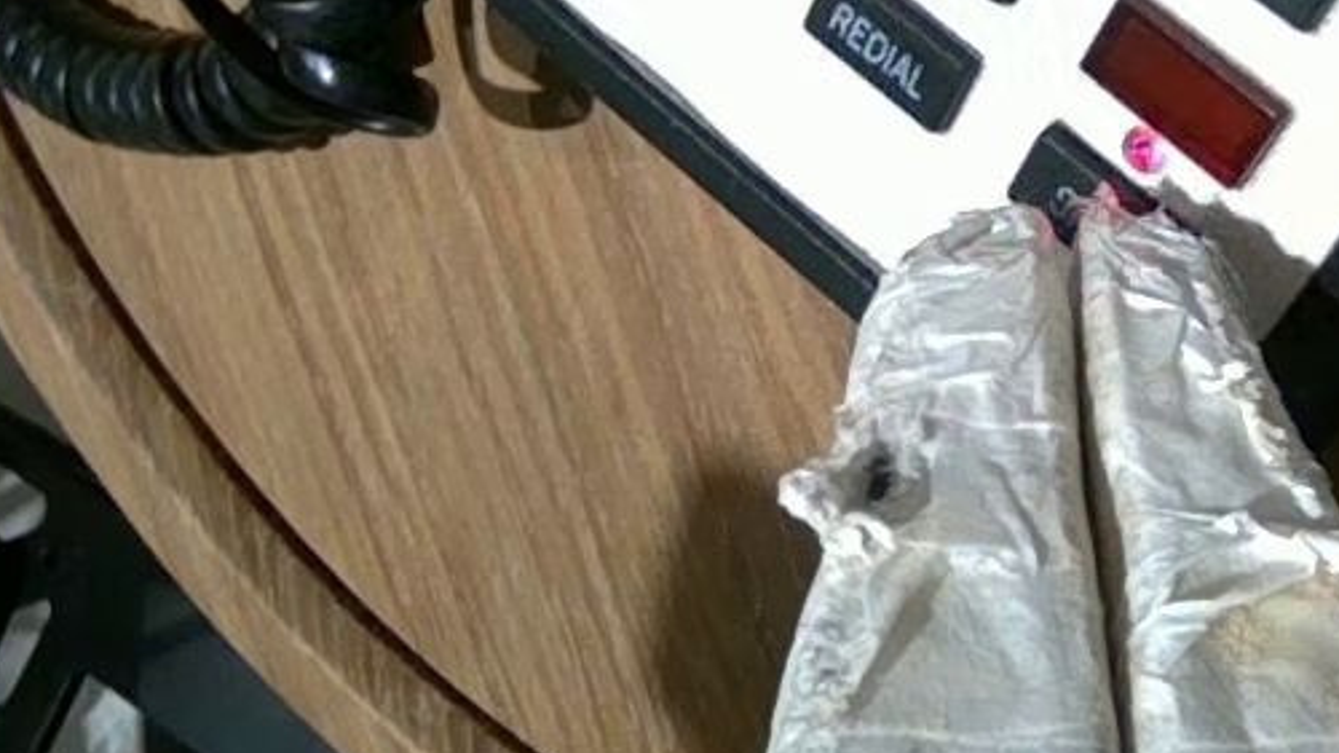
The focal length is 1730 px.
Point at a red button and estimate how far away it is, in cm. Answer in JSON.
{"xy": [1150, 62], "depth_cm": 12.8}
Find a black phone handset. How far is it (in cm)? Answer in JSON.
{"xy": [279, 76], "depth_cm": 18.4}
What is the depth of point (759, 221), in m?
0.16
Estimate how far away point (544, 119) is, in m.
0.20
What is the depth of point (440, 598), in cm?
23.7
